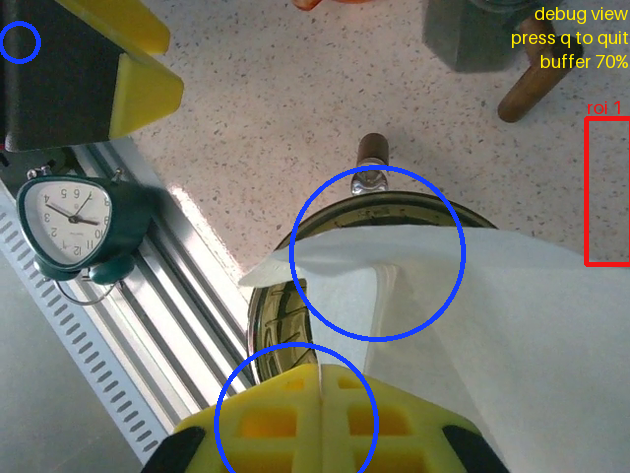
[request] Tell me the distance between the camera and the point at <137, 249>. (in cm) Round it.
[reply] ~35 centimeters.
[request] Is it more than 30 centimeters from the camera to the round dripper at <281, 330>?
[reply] No.
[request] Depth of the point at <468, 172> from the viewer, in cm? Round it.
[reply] ~31 centimeters.
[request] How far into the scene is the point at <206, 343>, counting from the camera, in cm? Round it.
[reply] ~34 centimeters.
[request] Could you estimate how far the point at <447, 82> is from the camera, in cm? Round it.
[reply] ~31 centimeters.
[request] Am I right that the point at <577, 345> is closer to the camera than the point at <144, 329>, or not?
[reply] Yes.
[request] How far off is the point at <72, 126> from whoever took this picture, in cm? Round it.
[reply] ~15 centimeters.
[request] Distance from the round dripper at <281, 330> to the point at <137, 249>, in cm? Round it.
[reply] ~24 centimeters.
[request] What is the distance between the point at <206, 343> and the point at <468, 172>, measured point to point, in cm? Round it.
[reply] ~27 centimeters.
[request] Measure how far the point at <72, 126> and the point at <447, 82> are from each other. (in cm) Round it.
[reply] ~27 centimeters.
